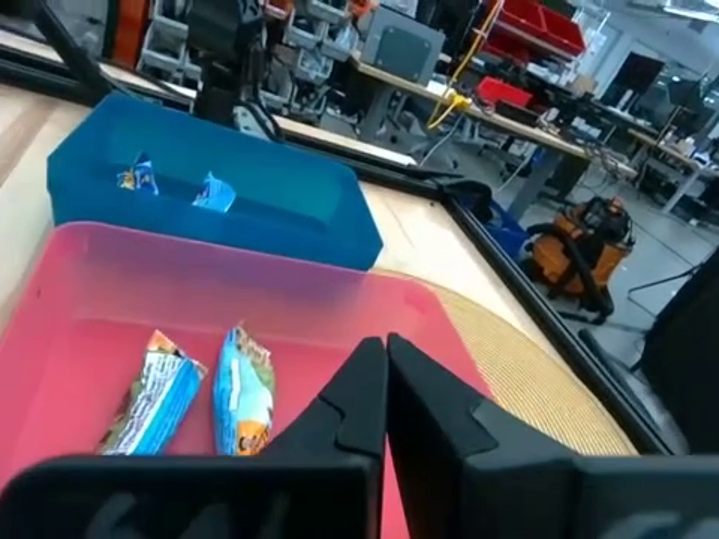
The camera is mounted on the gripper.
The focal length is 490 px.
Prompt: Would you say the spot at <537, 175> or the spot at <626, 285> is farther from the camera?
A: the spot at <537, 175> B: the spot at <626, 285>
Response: B: the spot at <626, 285>

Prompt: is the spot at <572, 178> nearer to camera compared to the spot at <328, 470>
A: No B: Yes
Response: A: No

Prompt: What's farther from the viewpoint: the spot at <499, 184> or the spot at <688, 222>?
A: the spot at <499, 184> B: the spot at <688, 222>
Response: B: the spot at <688, 222>

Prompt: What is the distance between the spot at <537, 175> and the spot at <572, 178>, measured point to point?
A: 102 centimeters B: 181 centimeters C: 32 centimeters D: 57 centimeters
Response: A: 102 centimeters

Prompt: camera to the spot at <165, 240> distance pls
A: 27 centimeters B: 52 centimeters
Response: A: 27 centimeters

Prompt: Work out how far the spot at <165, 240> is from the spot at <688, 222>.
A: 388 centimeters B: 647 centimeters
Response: B: 647 centimeters

